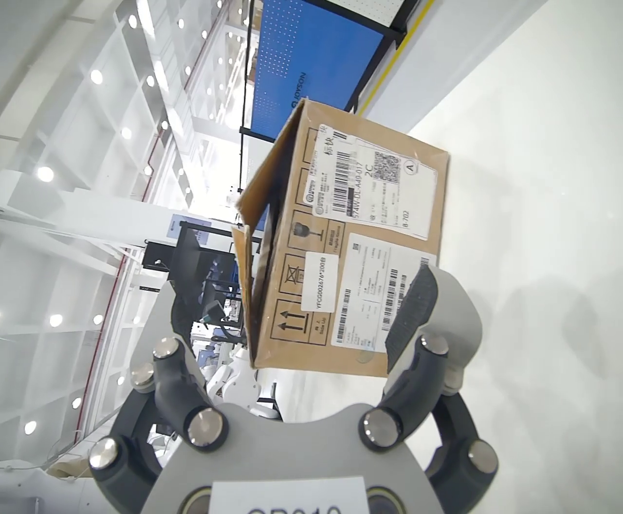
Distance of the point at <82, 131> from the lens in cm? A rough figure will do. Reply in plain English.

As far as I can tell, the point at <82, 131> is 359 cm from the camera.

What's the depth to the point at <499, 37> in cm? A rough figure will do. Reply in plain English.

The point at <499, 37> sits 82 cm from the camera.

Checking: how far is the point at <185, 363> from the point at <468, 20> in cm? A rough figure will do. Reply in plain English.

distance from the point at <185, 363> to the point at <468, 20> is roughly 175 cm

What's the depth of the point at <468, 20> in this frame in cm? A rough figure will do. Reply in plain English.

The point at <468, 20> lies at roughly 99 cm from the camera.

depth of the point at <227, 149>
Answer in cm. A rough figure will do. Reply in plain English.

Relative to the camera, the point at <227, 149> sits at a depth of 575 cm.

